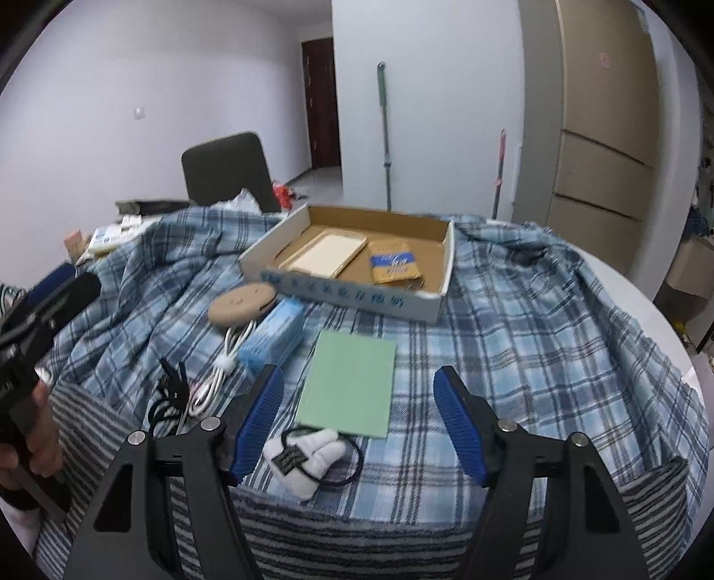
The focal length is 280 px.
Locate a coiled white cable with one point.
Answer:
(221, 370)

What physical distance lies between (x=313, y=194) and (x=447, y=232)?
290.0cm

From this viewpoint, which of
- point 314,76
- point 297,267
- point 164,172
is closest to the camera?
point 297,267

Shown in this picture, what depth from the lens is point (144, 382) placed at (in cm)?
20.2

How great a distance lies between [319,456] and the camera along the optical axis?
0.150 meters

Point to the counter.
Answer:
(647,304)

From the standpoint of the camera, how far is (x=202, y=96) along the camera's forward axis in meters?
1.515

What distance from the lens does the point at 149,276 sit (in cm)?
34.1

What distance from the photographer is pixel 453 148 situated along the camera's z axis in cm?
115.1

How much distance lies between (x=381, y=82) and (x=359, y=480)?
56.77 inches

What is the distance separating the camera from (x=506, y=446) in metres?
0.061

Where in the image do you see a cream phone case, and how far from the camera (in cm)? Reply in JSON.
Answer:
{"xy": [328, 252], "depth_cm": 37.7}

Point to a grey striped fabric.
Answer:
[402, 536]

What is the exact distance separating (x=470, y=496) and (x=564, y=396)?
0.129 m

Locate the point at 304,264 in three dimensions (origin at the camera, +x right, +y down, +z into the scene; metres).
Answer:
(-0.068, -0.044, 0.354)

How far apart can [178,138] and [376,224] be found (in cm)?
199.3

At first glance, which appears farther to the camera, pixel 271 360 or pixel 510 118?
pixel 510 118

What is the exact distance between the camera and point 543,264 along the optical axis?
31.0cm

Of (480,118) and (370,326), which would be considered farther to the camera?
(480,118)

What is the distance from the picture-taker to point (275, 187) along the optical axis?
2329 millimetres

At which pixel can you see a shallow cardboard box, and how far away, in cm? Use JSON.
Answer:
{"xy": [357, 301], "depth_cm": 28.1}

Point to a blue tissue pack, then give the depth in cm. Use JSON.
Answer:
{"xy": [272, 335], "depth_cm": 21.2}

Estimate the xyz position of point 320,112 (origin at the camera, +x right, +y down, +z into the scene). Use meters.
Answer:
(-0.511, -2.711, 3.314)
